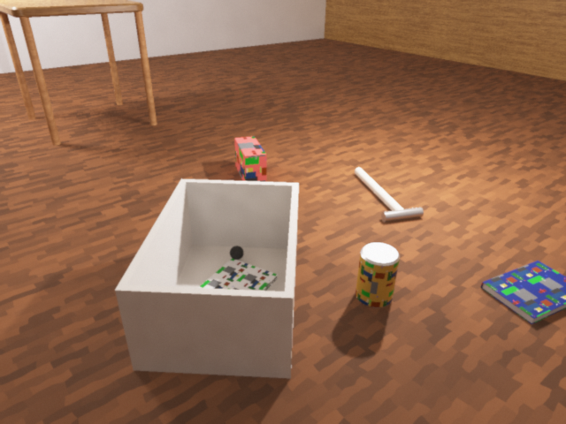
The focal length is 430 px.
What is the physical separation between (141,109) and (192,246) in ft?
3.97

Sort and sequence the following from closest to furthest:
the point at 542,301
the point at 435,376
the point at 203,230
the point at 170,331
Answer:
the point at 170,331 → the point at 435,376 → the point at 542,301 → the point at 203,230

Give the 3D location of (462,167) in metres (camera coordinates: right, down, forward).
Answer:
(0.605, -0.151, 1.466)

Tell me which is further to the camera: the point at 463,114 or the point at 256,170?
the point at 463,114

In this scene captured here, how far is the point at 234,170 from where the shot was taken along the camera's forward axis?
142.2 centimetres

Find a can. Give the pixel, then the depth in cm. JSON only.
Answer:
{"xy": [377, 275], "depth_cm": 81.1}

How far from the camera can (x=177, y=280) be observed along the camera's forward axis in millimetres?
912

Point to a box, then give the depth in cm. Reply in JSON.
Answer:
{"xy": [250, 159], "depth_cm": 127.6}

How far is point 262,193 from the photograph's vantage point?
3.135 ft

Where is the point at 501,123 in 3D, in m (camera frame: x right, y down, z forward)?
(0.955, -0.388, 1.892)

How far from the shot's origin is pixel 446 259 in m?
1.00

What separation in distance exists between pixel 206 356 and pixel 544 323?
0.63m

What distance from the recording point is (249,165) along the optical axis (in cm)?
128.4

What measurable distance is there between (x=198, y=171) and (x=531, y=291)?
0.98 meters

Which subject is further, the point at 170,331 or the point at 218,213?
the point at 218,213

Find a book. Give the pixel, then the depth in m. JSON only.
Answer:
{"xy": [530, 291], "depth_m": 0.882}

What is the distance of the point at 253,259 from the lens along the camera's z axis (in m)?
0.99

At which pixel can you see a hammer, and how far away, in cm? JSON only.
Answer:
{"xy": [388, 201], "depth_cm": 119.9}

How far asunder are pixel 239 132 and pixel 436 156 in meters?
0.76

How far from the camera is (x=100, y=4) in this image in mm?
1503

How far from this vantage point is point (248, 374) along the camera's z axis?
70.7 centimetres
